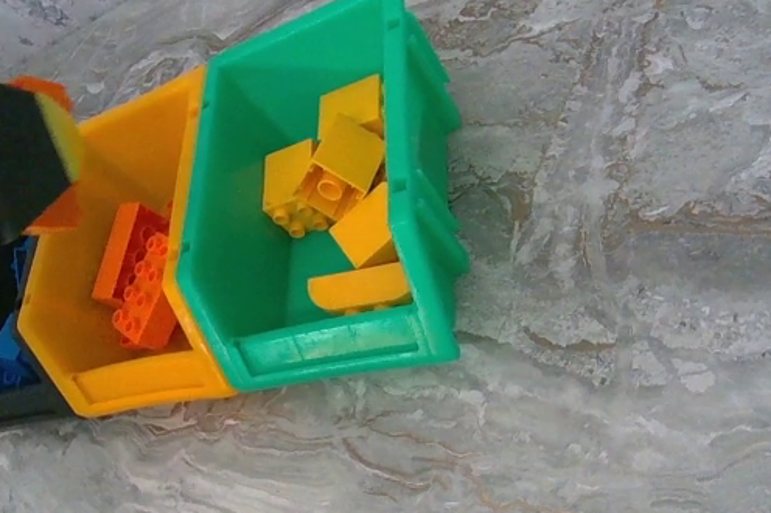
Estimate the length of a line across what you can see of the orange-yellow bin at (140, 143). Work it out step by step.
Actual span ≈ 18.2 cm
Opposite edges: (104, 114), (131, 408)
Span in pixels = √((131 - 104)² + (408 - 114)²) = 295 px
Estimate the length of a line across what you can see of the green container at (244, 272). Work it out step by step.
Actual span ≈ 18.2 cm
Opposite edges: (308, 14), (328, 375)
Span in pixels = √((328 - 308)² + (375 - 14)²) = 362 px
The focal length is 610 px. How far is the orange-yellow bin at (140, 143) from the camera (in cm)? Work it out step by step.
Depth = focal length × actual span / span in pixels = 610 × 18.2 / 295 = 37.6 cm
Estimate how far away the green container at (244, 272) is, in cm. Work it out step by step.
Depth = focal length × actual span / span in pixels = 610 × 18.2 / 362 = 30.7 cm
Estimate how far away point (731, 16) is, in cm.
28.0
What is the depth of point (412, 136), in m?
0.257
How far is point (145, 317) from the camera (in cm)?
34.8
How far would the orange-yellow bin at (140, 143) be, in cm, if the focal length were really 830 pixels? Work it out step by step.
Depth = focal length × actual span / span in pixels = 830 × 18.2 / 295 = 51.2 cm
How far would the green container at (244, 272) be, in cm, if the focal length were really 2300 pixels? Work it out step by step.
Depth = focal length × actual span / span in pixels = 2300 × 18.2 / 362 = 115.6 cm
